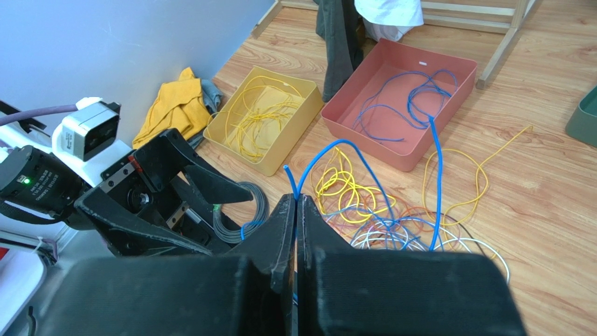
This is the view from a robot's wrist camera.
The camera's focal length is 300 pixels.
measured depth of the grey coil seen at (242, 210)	23.0 inches
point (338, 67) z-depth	20.6 inches
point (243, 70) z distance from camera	31.5 inches
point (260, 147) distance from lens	25.3 inches
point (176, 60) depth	31.5 inches
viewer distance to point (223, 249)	22.0 inches
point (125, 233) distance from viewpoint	10.8 inches
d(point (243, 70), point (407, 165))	20.5 inches
